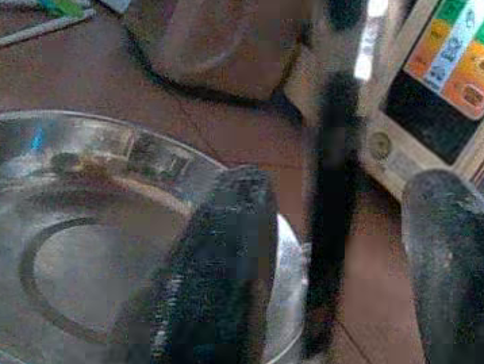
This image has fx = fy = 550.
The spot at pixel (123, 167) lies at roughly 11.2 in from the camera.
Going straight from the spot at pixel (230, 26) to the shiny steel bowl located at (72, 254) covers 8.5 in.
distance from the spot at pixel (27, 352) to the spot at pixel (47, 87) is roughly 7.9 in
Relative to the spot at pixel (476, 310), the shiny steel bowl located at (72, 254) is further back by 6.9 in.
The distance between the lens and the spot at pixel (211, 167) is 11.5 in.
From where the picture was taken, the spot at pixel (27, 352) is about 7.6 in away.
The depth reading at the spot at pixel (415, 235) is 3.6 in.
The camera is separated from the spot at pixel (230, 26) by 15.3 in.
